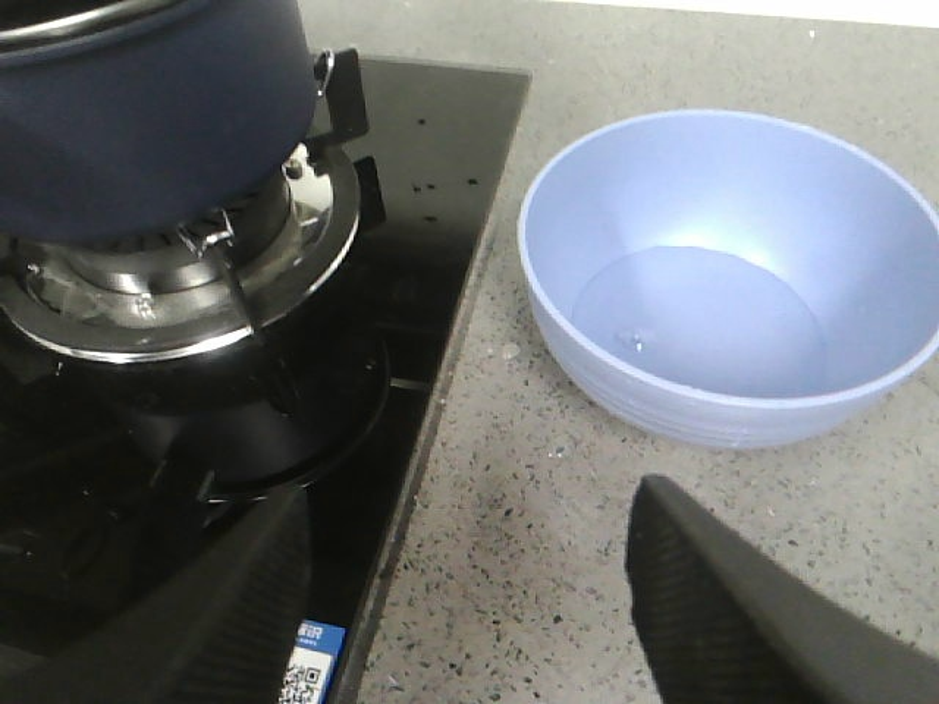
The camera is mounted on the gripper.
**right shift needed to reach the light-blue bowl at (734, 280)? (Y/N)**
Y

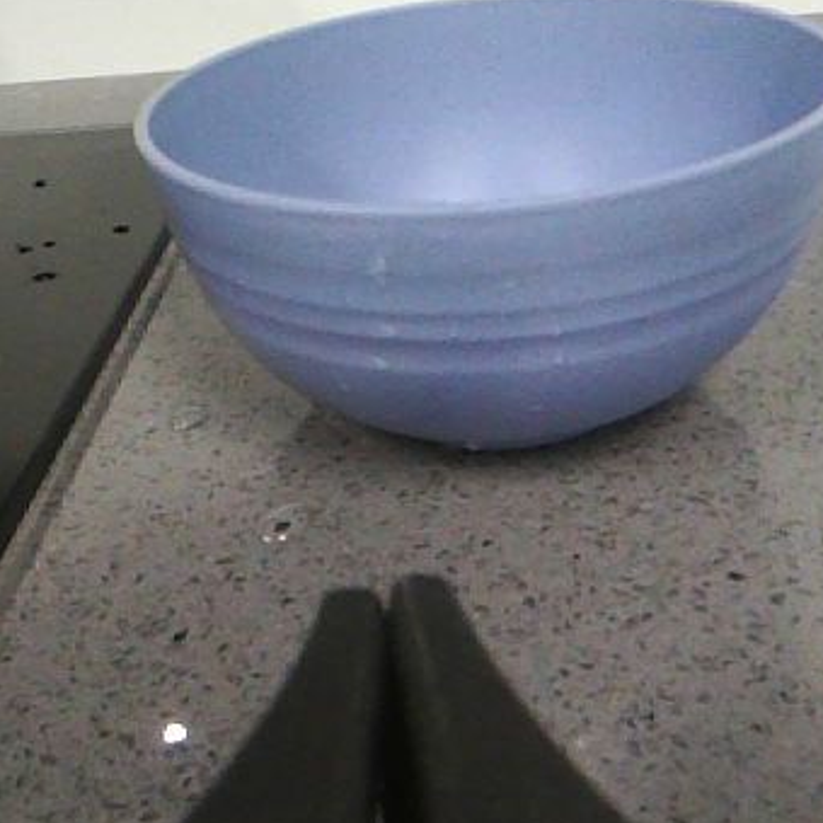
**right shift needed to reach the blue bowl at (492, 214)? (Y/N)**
Y

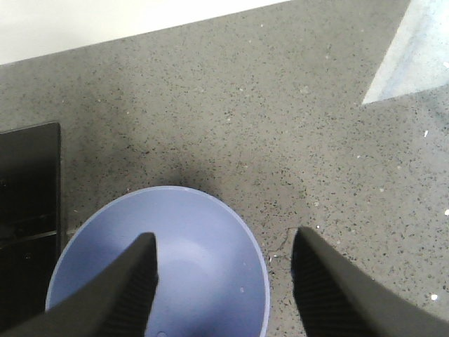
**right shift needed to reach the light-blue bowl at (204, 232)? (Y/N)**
N

